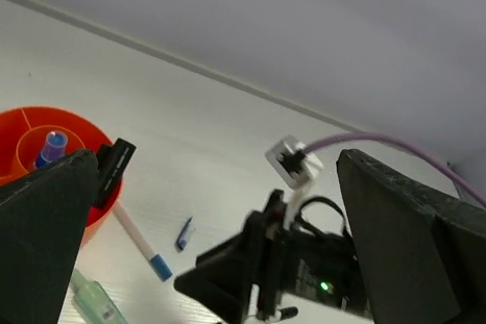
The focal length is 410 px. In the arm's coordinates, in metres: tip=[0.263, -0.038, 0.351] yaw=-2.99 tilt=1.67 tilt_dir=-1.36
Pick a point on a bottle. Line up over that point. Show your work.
Bottle: pixel (100, 312)
Going straight down, the gripper lands: below the image
Gap right in the image: about 0.033 m
Gap up in the image: about 0.055 m
Image right, in the arm's axes = (cos(yaw), sin(yaw)) = (cos(-2.99), sin(-2.99)) = (-0.989, -0.151)
Image up, in the arm's axes = (-sin(yaw), cos(yaw)) = (0.151, -0.989)
Move = gap right * image right + gap up * image up = 0.033 * (-0.989, -0.151) + 0.055 * (0.151, -0.989) = (-0.024, -0.059) m
Goal = tip + move = (0.263, -0.038) + (-0.024, -0.059) = (0.239, -0.097) m
Distance to move = sqrt((-0.024)^2 + (-0.059)^2) = 0.064 m
Lined up before moving (within 0.02 m)? 0.064 >= 0.02, so no
